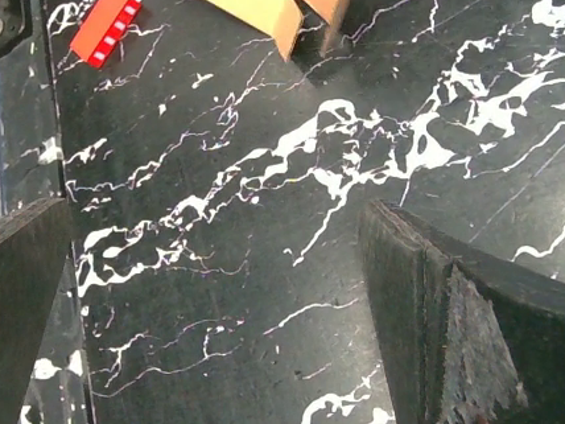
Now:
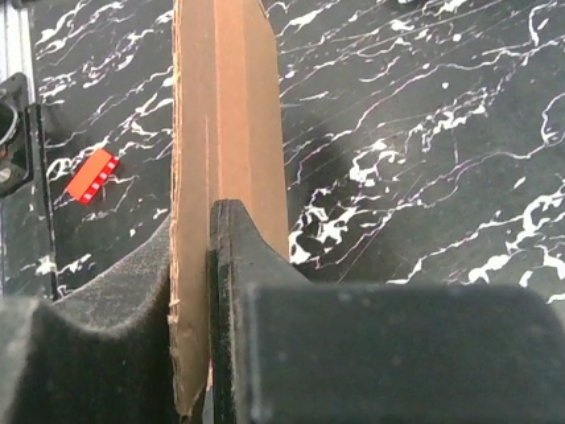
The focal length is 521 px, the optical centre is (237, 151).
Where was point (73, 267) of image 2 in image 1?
[84, 155]
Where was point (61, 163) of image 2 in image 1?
[65, 9]
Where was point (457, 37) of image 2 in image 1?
out of view
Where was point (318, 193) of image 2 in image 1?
[469, 49]
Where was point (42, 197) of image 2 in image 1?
[44, 58]
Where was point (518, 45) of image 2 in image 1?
out of view
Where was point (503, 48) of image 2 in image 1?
out of view
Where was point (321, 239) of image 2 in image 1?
[474, 129]
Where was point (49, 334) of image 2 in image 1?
on the gripper
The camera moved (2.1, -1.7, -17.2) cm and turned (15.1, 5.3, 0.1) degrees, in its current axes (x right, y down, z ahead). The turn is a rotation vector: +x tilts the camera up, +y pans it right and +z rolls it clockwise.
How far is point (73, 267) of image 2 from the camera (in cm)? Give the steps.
Same point in image 1: (84, 155)
Lens distortion: small
Without the rotation = (84, 155) rotated by (-15.1, -5.3, -0.1) degrees = (23, 299)
Disparity in x = 23 − 73 = -50 px
Pixels from centre = 23 − 237 = -214 px
Depth = (focal length × move right − pixels from centre × move ahead) ÷ disparity = (521 × 2.1 − (-214) × (-17.2)) ÷ (-50) = (1094.1 − 3680.8) ÷ (-50) = -2586.7 ÷ (-50) = 51.7 cm
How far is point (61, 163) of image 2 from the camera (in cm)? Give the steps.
Same point in image 1: (65, 9)
Lens distortion: small
Without the rotation = (65, 9) rotated by (-15.1, -5.3, -0.1) degrees = (17, 148)
Disparity in x = 17 − 61 = -44 px
Pixels from centre = 17 − 237 = -220 px
Depth = (focal length × move right − pixels from centre × move ahead) ÷ disparity = (521 × 2.1 − (-220) × (-17.2)) ÷ (-44) = (1094.1 − 3784) ÷ (-44) = -2689.9 ÷ (-44) = 61.1 cm
